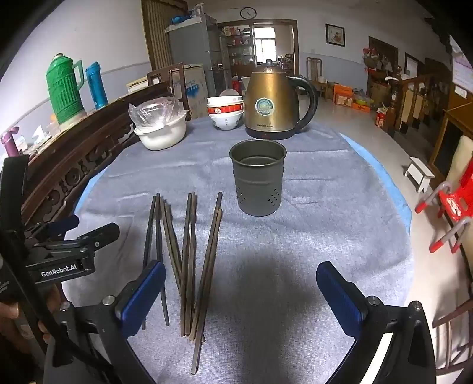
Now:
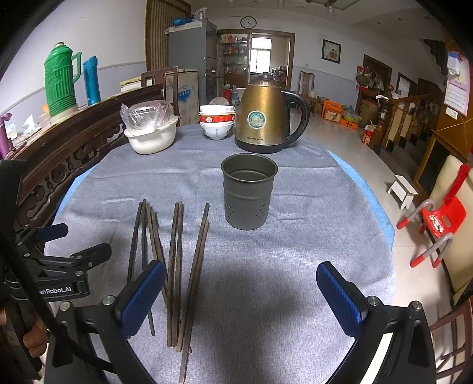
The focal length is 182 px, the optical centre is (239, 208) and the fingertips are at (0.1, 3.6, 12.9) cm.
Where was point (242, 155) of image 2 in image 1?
[250, 141]
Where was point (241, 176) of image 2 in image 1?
[250, 161]
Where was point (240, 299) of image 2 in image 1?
[254, 287]
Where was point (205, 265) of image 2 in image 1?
[219, 253]
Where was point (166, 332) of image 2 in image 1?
[180, 321]
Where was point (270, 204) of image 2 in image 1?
[283, 189]
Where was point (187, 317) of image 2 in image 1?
[200, 305]
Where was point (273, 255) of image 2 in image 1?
[288, 240]
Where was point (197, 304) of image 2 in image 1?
[211, 292]
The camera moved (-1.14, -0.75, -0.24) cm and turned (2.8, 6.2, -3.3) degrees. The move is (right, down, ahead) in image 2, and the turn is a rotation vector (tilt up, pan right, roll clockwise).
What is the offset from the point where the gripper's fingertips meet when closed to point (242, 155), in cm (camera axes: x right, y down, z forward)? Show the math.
In image 1: (250, 141)
Lens distortion: small
Corrected for the turn = (250, 141) rotated by (-2.8, -6.2, 3.3) degrees = (234, 151)
Parallax in x = 234 - 242 = -8 px, too small to triangulate
Depth by eye ≈ 28.0 cm
Right of the camera ≈ 0.5 cm
Down from the camera ≈ -8.4 cm
Offset = (right, down, depth) - fingertips = (0.5, -8.4, 28.0) - (0.1, 3.6, 12.9) = (0.4, -12.0, 15.1) cm
If I closed now, would that point be between the fingertips? no
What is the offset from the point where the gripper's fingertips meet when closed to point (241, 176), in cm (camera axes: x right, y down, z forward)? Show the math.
In image 1: (250, 161)
Lens distortion: small
Corrected for the turn = (250, 161) rotated by (-2.8, -6.2, 3.3) degrees = (233, 171)
Parallax in x = 233 - 241 = -8 px, too small to triangulate
Depth by eye ≈ 28.7 cm
Right of the camera = (x - centre x) · depth / focal length = (241 - 239) · 28.7 / 182 = 0.3 cm
Down from the camera = (y - centre y) · depth / focal length = (176 - 208) · 28.7 / 182 = -5.0 cm
Offset = (right, down, depth) - fingertips = (0.3, -5.0, 28.7) - (0.1, 3.6, 12.9) = (0.2, -8.6, 15.8) cm
If I closed now, would that point be between the fingertips? no
